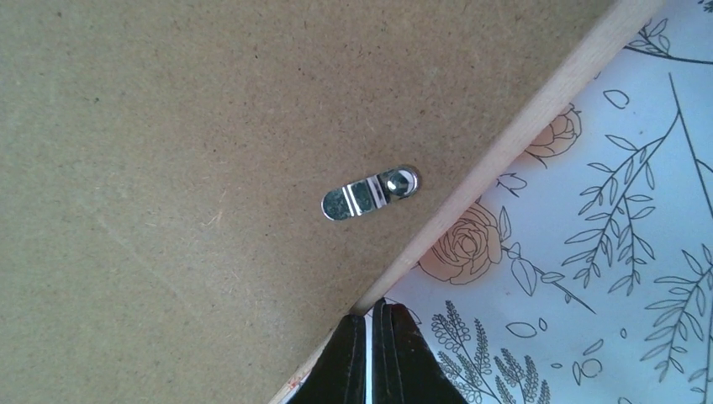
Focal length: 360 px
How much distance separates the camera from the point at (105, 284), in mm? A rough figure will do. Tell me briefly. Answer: The point at (105, 284) is at a depth of 128 mm.
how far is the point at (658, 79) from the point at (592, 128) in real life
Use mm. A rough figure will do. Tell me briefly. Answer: distance from the point at (592, 128) to the point at (658, 79) is roughly 20 mm
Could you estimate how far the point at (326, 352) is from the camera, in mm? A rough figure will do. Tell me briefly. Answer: The point at (326, 352) has a depth from the camera of 68 mm.
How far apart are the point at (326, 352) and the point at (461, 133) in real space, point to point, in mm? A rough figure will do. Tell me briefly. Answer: The straight-line distance between the point at (326, 352) and the point at (461, 133) is 64 mm.
